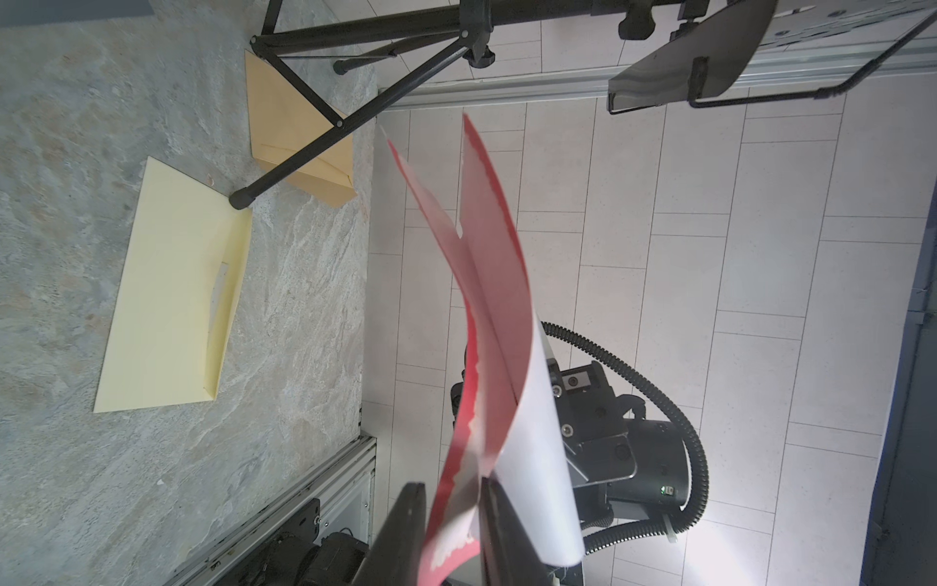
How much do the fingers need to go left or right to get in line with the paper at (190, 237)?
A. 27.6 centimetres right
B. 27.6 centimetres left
B

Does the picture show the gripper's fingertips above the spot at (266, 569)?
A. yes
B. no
A

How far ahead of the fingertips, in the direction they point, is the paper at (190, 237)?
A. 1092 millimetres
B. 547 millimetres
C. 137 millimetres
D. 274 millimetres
D

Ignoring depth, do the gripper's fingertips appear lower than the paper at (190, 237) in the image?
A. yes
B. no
A

